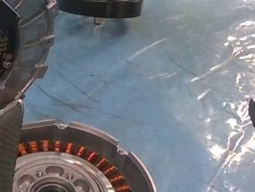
Operator: Taking depth into account, what's the distance between point (208, 105) and point (110, 110), in cm? No need to be exact. Say it as you would aloud.
Robot: Eight centimetres.
Operator: Taking depth into account, what's the distance between point (66, 89) and point (67, 57), in cm? No need to be exact. Say it as you would aloud.
Robot: Four centimetres.
Operator: Taking depth into account, what's the distance between point (124, 22) and point (250, 86), in cm? No need to be exact. Say it as you would aloud.
Robot: Fourteen centimetres.
